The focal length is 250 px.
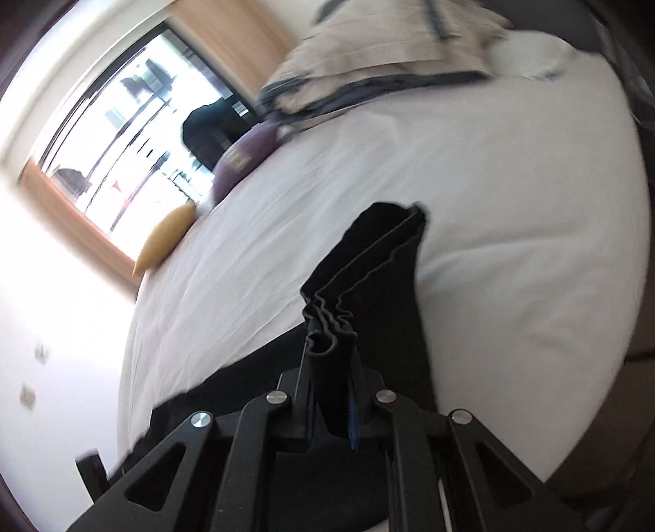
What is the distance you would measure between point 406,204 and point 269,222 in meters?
0.310

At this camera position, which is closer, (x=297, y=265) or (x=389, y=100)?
(x=297, y=265)

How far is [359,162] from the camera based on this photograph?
47.3cm

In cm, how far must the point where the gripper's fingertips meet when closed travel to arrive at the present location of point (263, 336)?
20.3

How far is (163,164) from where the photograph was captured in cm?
241.1

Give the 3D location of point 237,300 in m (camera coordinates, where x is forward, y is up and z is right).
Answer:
(0.409, -0.031, -0.154)

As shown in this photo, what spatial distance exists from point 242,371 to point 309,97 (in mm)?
952

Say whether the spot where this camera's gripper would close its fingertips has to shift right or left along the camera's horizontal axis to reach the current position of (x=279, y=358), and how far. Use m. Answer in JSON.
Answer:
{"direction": "left", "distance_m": 0.055}

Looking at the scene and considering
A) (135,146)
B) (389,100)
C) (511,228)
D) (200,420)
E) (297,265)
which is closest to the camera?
(200,420)

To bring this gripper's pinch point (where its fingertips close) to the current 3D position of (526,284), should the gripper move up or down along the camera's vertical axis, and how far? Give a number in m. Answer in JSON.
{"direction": "up", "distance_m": 0.034}

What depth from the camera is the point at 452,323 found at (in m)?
0.194

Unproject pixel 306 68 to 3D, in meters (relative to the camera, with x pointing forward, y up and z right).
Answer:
(0.653, 0.761, -0.077)

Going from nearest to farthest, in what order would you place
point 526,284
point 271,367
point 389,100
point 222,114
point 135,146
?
point 526,284, point 271,367, point 389,100, point 222,114, point 135,146

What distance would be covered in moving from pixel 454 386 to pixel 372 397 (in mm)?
125

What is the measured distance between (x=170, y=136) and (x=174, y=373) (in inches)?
125.63

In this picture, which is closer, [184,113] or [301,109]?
[301,109]

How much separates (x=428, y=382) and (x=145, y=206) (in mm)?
3533

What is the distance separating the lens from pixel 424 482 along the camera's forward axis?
1.64 inches

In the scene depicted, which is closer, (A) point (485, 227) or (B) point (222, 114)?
(A) point (485, 227)

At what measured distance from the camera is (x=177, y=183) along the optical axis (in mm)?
2496

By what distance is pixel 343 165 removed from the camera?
50.5cm

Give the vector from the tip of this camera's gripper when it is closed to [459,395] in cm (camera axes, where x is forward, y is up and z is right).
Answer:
(2.7, -4.9, 9.8)

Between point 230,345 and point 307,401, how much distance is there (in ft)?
0.986

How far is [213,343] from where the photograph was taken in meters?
0.373

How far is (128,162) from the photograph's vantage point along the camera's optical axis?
2185mm

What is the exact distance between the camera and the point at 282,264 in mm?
394

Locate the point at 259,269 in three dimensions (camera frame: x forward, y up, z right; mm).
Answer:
(425, 23, -118)
